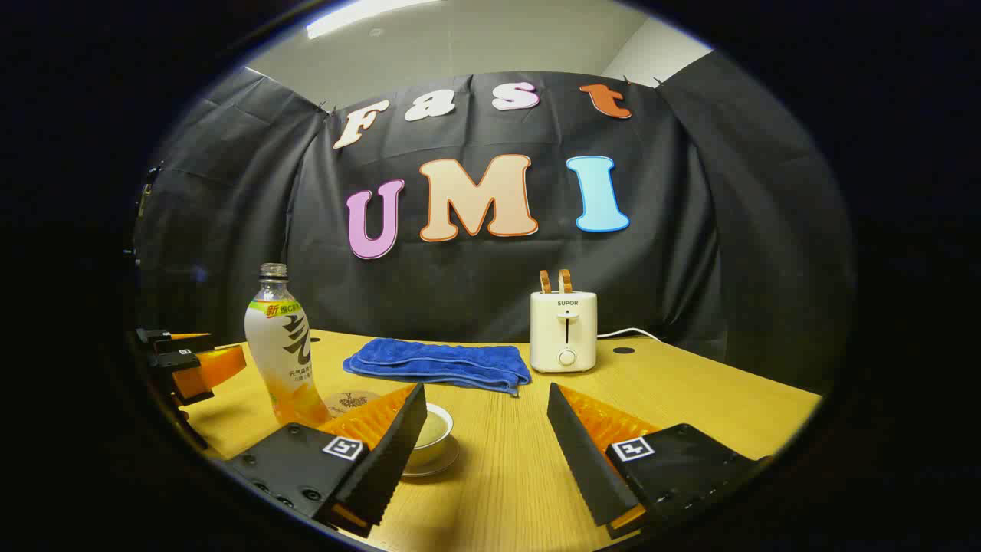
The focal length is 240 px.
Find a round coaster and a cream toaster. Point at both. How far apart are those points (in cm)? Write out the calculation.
Round coaster: at (350, 402), depth: about 26.9 cm
Cream toaster: at (564, 330), depth: about 41.7 cm
Difference across the image: about 34.6 cm
Depth difference = 41.7 - 26.9 = 14.8 cm
Total distance = sqrt(difference across the image^2 + depth difference^2) = sqrt(34.6^2 + 14.8^2) = 37.6 cm
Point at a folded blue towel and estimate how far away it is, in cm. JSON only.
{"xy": [441, 360], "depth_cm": 41.8}
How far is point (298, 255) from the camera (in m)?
1.005
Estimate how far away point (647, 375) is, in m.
0.352
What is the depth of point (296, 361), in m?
0.152
